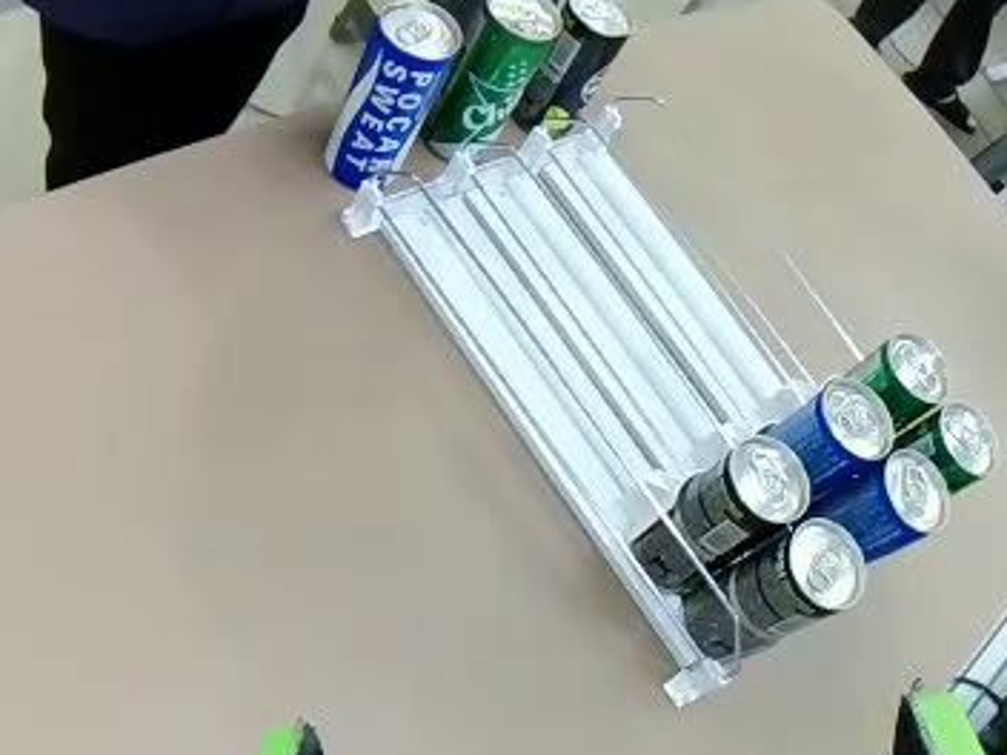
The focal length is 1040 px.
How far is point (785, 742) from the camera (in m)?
0.631
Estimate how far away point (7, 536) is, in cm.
49.1
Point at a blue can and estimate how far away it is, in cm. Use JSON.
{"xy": [410, 52], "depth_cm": 57.8}
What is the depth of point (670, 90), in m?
0.865
